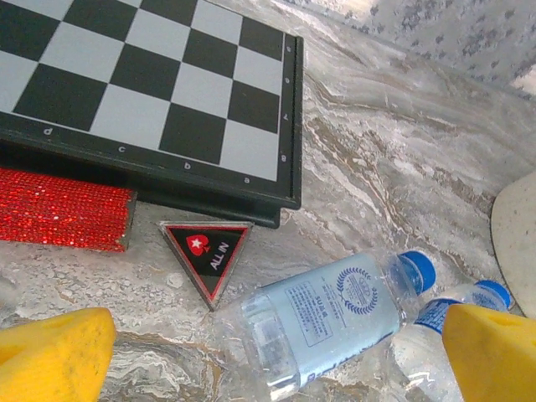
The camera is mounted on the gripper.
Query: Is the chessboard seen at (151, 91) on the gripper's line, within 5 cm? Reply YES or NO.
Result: NO
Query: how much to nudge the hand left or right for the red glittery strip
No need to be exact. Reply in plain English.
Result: The left/right gap between the gripper fingers and the red glittery strip measures 11 cm to the left.
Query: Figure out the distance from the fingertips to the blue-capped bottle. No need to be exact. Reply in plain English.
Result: Measured at the fingertips, my distance to the blue-capped bottle is 10 cm.
